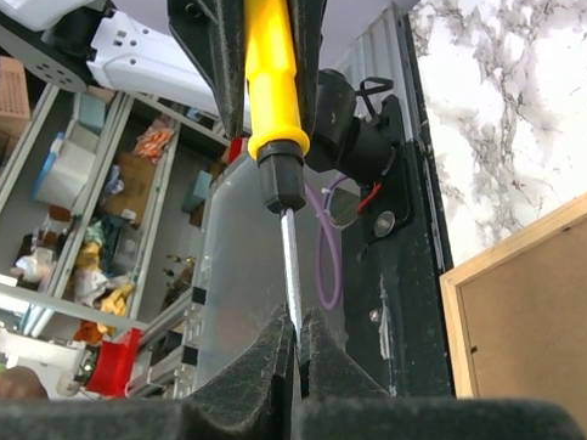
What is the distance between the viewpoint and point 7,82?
90.58 inches

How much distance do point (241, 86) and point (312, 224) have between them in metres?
0.500

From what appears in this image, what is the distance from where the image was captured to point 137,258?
223.7 cm

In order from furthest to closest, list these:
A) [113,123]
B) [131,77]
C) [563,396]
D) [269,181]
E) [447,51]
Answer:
[113,123] → [447,51] → [131,77] → [563,396] → [269,181]

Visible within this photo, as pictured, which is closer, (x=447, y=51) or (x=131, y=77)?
(x=131, y=77)

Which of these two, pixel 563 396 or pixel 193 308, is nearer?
pixel 563 396

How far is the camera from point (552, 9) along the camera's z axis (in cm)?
43.7

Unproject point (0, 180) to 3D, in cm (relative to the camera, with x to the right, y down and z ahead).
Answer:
(-123.9, -16.4, 209.7)

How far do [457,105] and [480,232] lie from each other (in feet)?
0.532

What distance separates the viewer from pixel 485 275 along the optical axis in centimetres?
36.7

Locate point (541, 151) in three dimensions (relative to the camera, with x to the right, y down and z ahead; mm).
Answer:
(206, -57, 385)

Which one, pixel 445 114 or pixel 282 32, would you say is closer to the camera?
pixel 282 32

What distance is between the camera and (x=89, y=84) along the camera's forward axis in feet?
1.640

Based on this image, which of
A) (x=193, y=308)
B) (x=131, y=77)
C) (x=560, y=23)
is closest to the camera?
(x=560, y=23)

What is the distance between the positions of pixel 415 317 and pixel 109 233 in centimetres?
205.7

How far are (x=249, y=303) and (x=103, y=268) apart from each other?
5.355 ft

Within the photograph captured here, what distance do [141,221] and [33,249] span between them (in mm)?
497

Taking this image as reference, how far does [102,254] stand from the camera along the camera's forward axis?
2174mm

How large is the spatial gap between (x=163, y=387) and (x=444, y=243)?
25.78 inches

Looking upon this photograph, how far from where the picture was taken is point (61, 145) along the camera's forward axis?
7.763 feet

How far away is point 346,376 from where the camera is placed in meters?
0.087

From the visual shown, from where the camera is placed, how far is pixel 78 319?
6.686ft

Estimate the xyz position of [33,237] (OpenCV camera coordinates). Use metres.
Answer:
(-1.143, 0.080, 2.157)
